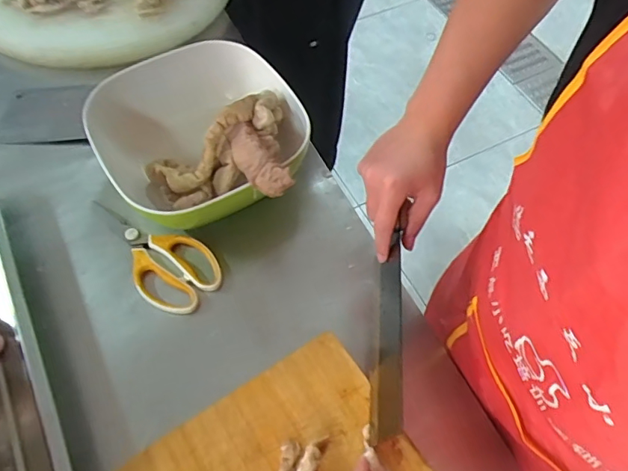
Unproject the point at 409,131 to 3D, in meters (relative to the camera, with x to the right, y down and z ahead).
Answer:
(0.095, -0.104, 0.498)

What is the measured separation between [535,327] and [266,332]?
1.149 ft

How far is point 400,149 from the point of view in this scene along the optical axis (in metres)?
0.494

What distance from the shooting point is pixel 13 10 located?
784 millimetres

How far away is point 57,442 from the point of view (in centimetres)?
47.4

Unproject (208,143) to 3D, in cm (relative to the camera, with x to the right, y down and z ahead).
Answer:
(-12.7, -11.0, 59.7)

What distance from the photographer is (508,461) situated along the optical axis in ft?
1.716

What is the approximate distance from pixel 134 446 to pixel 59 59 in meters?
0.588

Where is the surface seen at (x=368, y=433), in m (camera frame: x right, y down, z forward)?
(0.054, 0.195, 0.489)

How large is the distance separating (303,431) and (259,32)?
794 mm

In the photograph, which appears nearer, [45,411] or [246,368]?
[45,411]

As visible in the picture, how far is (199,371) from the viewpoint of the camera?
57.1 cm

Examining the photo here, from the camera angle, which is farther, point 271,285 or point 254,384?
point 271,285

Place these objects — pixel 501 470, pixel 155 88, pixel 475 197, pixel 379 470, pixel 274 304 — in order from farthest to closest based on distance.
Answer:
pixel 475 197, pixel 155 88, pixel 274 304, pixel 501 470, pixel 379 470

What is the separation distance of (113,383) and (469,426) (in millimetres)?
395

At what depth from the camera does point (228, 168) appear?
1.985ft

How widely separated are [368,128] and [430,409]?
4.573ft

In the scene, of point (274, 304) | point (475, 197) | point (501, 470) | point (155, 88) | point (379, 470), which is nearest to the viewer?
point (379, 470)

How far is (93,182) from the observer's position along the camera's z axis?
0.662 metres

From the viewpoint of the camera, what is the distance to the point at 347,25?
1.126 meters

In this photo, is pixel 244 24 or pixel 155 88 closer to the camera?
pixel 155 88

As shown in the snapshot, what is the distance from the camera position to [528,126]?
1.810 metres

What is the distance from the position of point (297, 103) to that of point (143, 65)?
0.212 meters
